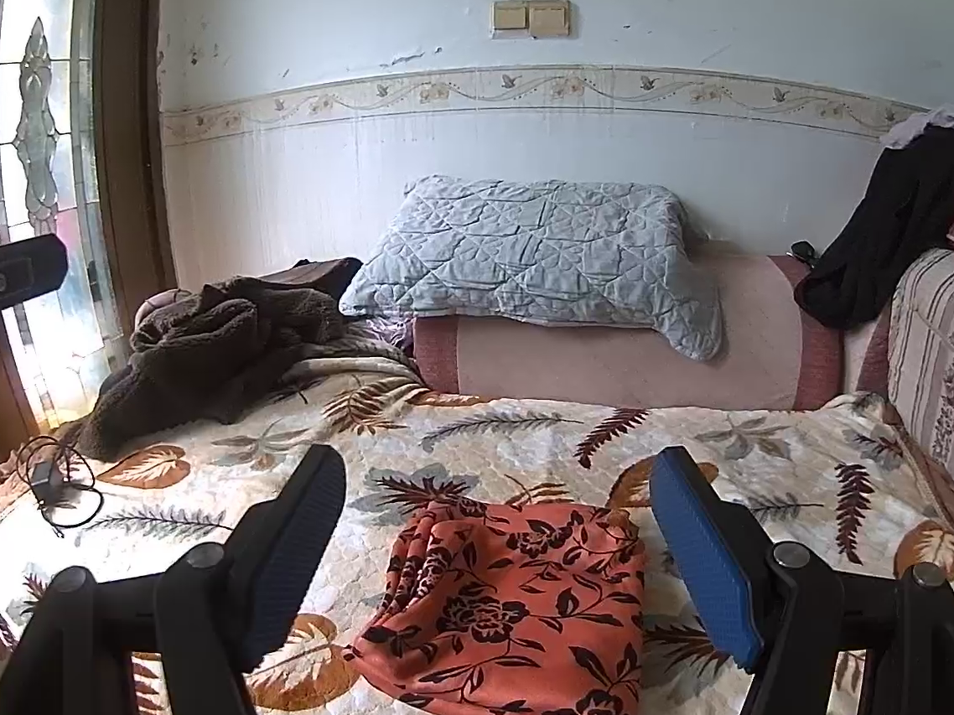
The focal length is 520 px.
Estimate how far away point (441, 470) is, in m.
0.69
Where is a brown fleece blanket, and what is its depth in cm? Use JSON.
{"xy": [211, 354], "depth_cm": 77.6}
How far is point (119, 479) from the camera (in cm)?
58.4
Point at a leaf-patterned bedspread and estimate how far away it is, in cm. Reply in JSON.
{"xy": [830, 479], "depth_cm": 60.0}
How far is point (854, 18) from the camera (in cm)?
82.9
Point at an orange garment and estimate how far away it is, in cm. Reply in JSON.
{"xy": [509, 619], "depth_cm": 39.1}
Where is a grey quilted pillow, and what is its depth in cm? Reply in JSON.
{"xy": [541, 251], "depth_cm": 85.0}
